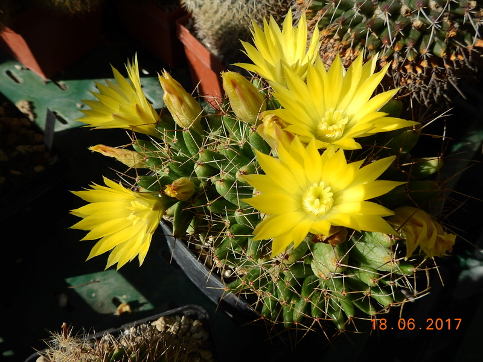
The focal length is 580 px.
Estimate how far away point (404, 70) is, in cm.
28.4
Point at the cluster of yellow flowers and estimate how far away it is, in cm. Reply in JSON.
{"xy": [293, 139], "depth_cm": 20.2}
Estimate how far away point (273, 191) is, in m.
0.20
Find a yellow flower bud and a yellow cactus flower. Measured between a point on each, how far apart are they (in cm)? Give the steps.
Yellow flower bud: at (421, 231), depth ≈ 20.9 cm
Yellow cactus flower: at (316, 194), depth ≈ 20.4 cm
Gap in the image plane ≈ 4.1 cm
Depth gap = 20.9 − 20.4 = 0.5 cm
Total distance = √(gap in the image plane² + depth gap²) = √(4.1² + 0.5²) = 4.1 cm
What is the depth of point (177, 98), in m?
0.24
